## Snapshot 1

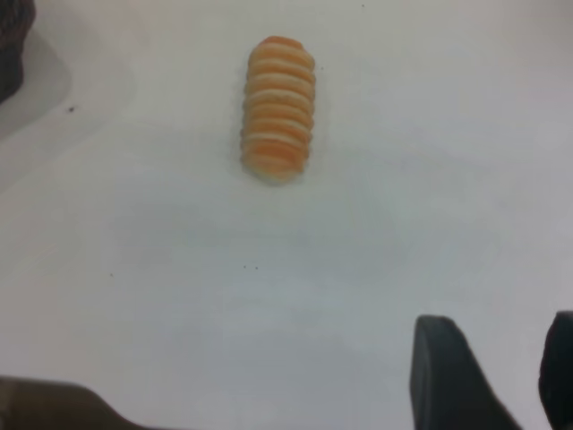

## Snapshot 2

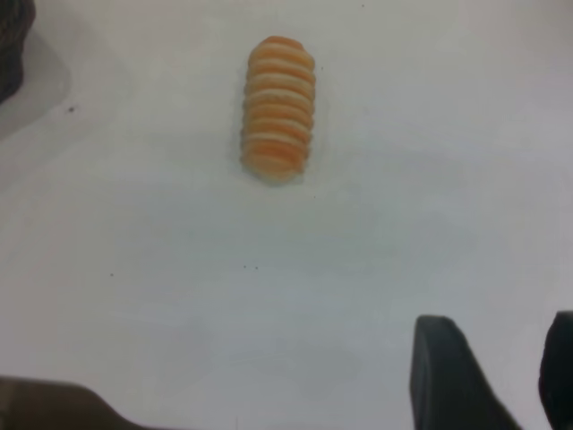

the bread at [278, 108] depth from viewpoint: 46.3 centimeters
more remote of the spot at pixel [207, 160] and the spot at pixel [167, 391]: The spot at pixel [207, 160]
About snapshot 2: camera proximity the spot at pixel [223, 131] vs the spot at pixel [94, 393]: The spot at pixel [94, 393]
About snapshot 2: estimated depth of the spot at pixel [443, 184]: 48.6 centimeters
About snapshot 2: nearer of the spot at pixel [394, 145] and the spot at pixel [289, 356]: The spot at pixel [289, 356]
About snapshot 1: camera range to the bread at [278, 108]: 46.3 centimeters
